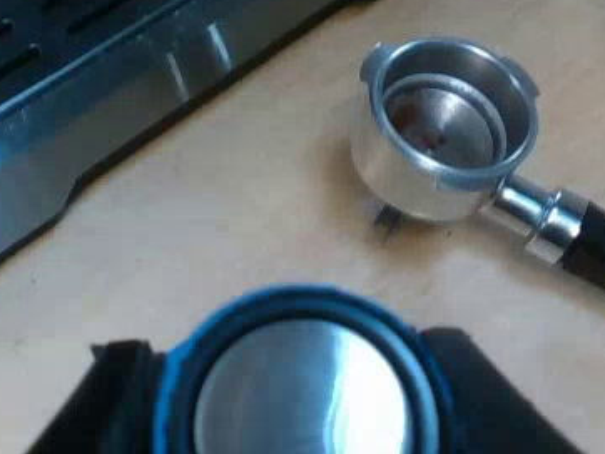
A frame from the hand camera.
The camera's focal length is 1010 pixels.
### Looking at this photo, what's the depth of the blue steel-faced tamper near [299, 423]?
Somewhere near 86 mm.

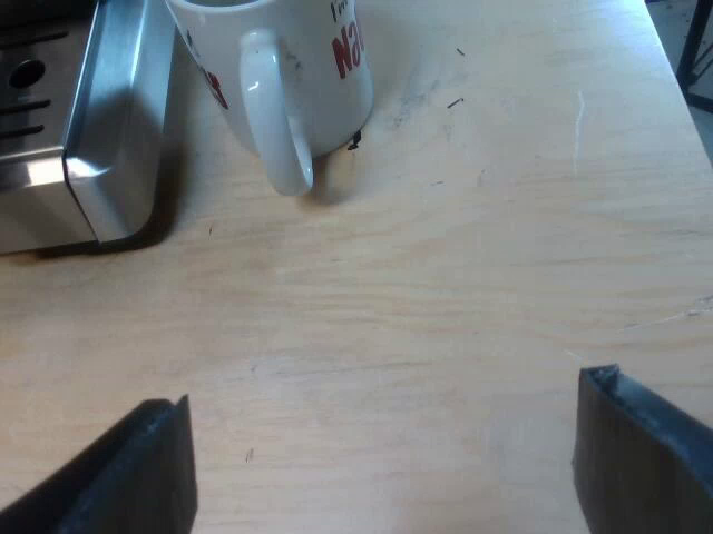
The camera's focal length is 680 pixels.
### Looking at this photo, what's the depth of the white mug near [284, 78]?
Somewhere near 301 mm.

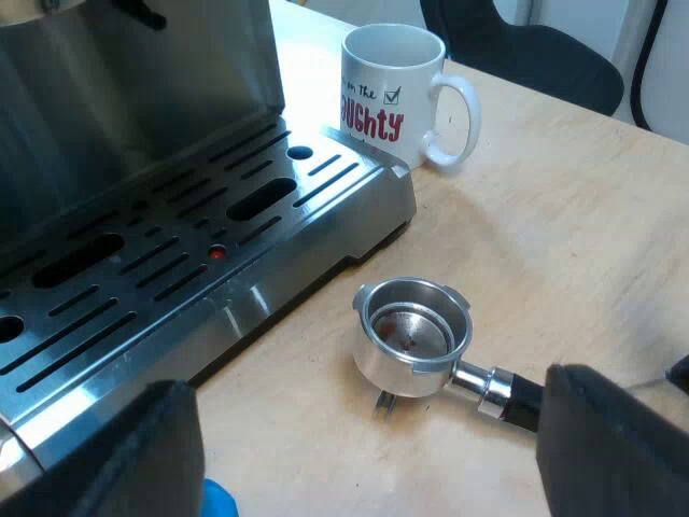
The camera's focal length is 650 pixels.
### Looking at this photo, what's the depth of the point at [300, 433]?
Somewhere near 362 mm.

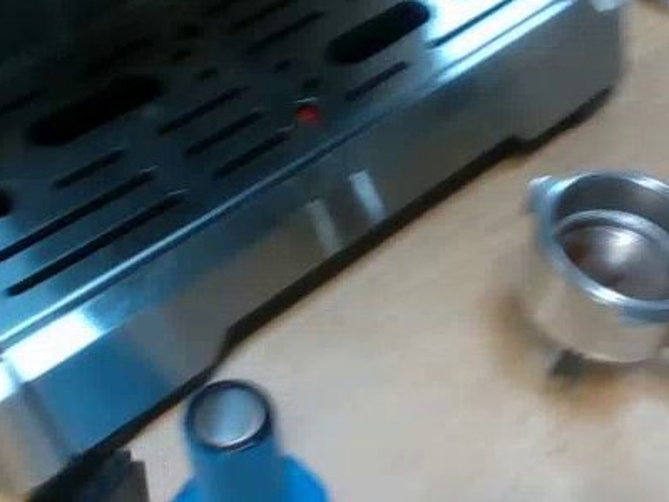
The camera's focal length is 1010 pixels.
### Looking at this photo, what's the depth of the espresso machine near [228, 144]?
Somewhere near 364 mm.

